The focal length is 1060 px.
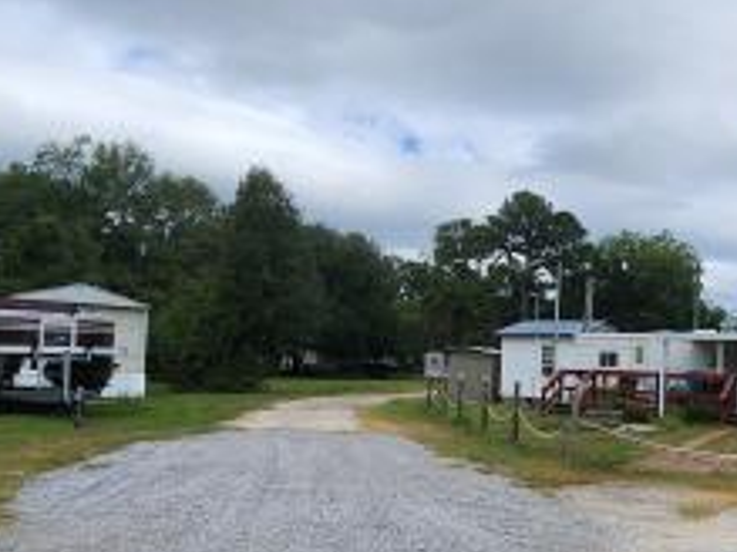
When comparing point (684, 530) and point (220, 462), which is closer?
point (684, 530)

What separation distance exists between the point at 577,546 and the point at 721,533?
5.09 ft

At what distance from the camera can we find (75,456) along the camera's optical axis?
15.4m

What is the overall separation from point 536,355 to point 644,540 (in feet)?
97.5

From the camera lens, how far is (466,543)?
8.41 m

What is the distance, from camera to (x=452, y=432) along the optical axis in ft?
70.1

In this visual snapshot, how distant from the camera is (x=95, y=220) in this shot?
6631 centimetres

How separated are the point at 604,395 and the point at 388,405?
6.99 meters

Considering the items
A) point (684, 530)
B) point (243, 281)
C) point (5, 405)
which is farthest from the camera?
point (243, 281)

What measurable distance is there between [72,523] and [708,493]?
6936 millimetres

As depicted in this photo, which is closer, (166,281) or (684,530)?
(684,530)

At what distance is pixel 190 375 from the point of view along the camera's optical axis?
43.5 meters

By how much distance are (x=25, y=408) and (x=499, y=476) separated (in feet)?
43.4

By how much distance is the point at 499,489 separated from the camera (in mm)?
12336

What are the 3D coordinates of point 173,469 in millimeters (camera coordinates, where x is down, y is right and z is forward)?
(2435, -2362, 13838)

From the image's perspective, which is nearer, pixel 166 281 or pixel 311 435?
pixel 311 435

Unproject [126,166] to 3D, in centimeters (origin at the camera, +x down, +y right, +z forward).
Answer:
(-653, -1417, 6796)

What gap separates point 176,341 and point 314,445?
26956mm

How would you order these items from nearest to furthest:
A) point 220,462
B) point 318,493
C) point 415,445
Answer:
point 318,493 → point 220,462 → point 415,445

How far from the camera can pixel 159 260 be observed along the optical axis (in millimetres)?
66156

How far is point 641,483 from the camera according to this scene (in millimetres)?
13207

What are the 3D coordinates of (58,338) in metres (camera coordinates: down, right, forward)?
(1.27, -5.99, 22.48)

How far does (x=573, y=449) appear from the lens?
663 inches
